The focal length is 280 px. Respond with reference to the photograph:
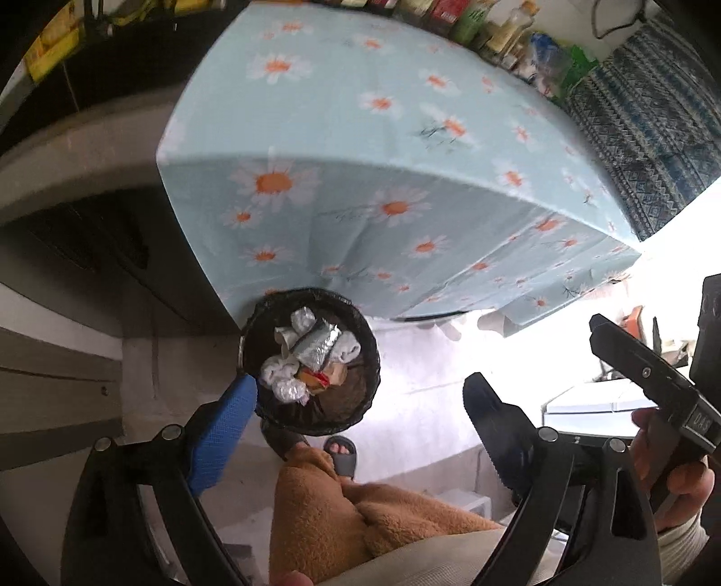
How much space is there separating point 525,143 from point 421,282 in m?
0.268

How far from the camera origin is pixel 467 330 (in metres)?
1.203

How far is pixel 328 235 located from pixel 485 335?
1167 mm

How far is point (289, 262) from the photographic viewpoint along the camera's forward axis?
0.328 m

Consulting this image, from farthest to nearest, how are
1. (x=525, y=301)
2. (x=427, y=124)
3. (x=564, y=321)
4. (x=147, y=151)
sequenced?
(x=564, y=321) > (x=525, y=301) > (x=427, y=124) > (x=147, y=151)

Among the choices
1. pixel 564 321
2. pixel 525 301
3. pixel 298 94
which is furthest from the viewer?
pixel 564 321

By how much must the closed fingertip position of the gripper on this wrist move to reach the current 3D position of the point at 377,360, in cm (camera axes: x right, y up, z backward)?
(2.8, -6.7, -34.4)

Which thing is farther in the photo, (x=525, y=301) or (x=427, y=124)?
(x=525, y=301)

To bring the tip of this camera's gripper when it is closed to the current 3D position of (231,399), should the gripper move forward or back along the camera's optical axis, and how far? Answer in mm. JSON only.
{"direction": "back", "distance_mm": 38}

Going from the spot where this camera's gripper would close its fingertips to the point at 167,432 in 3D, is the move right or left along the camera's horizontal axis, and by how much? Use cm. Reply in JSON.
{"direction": "left", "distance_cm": 6.3}

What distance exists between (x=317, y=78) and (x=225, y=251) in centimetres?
18.8

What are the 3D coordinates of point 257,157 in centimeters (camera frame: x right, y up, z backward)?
(-6.4, 8.9, -14.7)

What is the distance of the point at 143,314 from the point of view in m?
0.769

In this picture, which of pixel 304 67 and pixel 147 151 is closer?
pixel 147 151

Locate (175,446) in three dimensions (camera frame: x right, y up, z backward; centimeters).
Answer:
(-5.7, -4.4, -6.2)

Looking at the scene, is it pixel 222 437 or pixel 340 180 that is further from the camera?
pixel 340 180

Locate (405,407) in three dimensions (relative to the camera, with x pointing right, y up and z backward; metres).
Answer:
(0.172, -0.415, -1.025)

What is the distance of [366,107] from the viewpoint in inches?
7.23

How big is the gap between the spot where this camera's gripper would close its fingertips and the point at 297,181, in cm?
13.5

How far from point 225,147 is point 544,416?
171.5cm

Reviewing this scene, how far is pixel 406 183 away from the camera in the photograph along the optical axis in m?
0.194

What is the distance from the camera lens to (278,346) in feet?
1.658

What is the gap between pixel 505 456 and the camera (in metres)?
0.071

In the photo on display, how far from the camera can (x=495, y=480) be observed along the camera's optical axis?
1.054 meters

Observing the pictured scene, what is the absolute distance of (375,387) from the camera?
18.12 inches

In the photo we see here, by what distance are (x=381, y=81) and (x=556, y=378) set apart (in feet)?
5.695

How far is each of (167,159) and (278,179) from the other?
78 mm
